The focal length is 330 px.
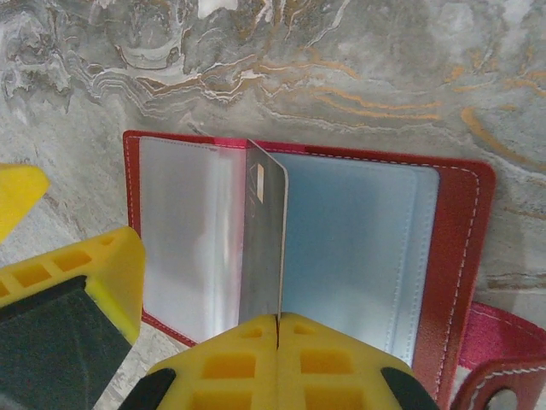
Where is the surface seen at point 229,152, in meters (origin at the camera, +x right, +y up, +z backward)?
(-0.019, 0.022, -0.141)

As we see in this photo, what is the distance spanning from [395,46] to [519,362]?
94 mm

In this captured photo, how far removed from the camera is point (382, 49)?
0.336 feet

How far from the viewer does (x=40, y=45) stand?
21.6 cm

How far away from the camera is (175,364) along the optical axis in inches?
2.61

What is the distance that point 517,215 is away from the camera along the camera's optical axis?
0.090m

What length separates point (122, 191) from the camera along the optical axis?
0.189 m

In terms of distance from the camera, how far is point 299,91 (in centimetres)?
12.0

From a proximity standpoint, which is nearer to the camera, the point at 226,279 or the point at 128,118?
the point at 226,279

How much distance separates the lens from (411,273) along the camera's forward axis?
10.4 centimetres

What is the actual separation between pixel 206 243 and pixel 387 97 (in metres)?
0.099

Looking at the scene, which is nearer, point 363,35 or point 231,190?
point 363,35

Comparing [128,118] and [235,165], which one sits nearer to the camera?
[235,165]

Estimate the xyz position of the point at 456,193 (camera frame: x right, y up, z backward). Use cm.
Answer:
(5.2, 0.3, -9.5)

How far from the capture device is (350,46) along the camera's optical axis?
108 millimetres

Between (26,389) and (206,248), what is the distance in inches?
3.18

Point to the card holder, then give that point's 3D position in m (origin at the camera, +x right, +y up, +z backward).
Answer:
[456,248], at (0.053, -0.012, -0.097)

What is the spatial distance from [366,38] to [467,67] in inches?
1.23
